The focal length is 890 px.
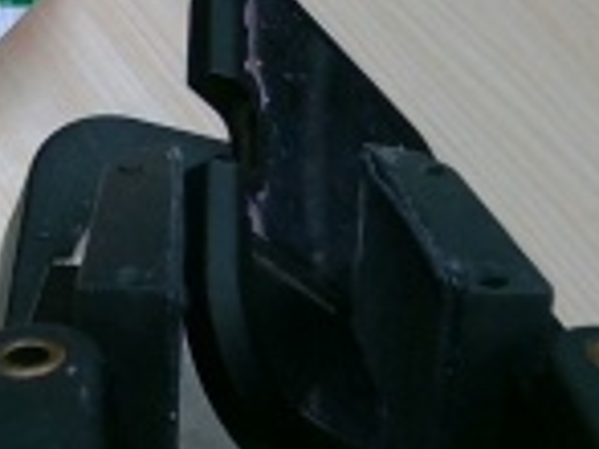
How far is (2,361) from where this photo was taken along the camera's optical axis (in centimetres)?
6.9

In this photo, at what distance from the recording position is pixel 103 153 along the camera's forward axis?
0.481ft

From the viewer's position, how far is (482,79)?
357mm

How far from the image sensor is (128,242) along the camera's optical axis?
8.3 centimetres

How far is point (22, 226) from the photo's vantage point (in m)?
0.12

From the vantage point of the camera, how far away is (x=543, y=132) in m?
0.36

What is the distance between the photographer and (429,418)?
0.272 feet

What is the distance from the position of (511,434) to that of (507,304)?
0.041ft

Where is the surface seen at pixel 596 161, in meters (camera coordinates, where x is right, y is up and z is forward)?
(0.115, 0.025, 0.362)

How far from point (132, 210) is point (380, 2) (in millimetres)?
284

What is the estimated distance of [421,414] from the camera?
0.08 meters

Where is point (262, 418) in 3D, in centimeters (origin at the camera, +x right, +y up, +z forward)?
(-0.4, -2.0, 9.4)

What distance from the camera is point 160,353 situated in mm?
76

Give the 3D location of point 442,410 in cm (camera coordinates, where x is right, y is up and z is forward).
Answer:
(1.2, -1.6, 8.1)
